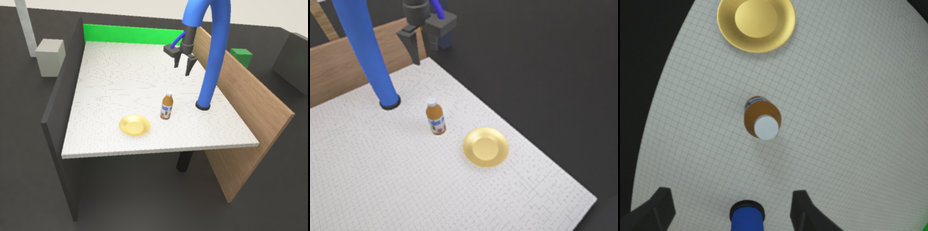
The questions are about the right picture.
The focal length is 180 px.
How far are the gripper fingertips from the plate @ (756, 23)? In cm, please. A rough figure will do. Don't use digits.
Answer:
Thirty-five centimetres.
Exercise: find the lateral displacement from the fingertips to the bottle @ (764, 122). In cm, please. A rough figure will do. Don't use digits.
Answer:
Three centimetres right.
Please tell me the depth of the bottle @ (764, 122) as seen from the camera. In cm, please. A rough figure will do. Don't use digits.
Answer:
Twenty-three centimetres.
